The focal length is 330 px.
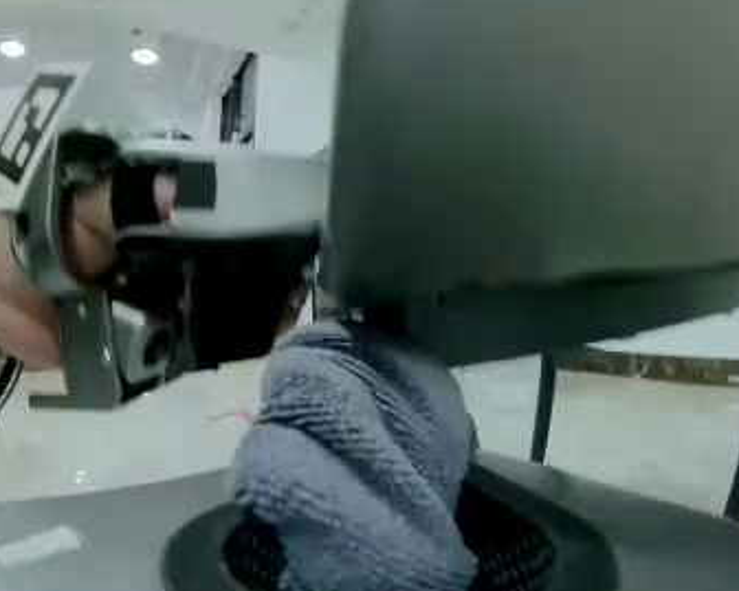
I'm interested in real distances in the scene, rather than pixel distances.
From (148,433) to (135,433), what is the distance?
4.2cm

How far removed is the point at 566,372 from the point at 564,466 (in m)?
0.663

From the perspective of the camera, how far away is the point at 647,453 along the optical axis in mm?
530

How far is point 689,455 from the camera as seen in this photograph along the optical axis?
1.553 feet

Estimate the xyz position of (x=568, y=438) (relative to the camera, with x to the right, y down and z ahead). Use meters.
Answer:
(0.465, 0.347, 0.674)

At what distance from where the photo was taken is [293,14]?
8.668 ft

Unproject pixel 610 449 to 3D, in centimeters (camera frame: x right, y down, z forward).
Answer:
(52.2, 34.9, 58.7)

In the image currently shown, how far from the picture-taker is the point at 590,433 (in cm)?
67.1

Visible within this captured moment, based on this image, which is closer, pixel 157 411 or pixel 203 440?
pixel 203 440

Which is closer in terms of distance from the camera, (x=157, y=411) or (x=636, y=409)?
(x=636, y=409)

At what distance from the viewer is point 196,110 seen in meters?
7.325

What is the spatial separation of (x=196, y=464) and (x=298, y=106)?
10.609 feet

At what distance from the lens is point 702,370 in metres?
0.767

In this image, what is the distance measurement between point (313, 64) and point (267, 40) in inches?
25.17

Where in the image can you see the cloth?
[359,464]

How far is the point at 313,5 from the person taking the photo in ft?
8.396

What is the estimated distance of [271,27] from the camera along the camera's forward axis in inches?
108.29
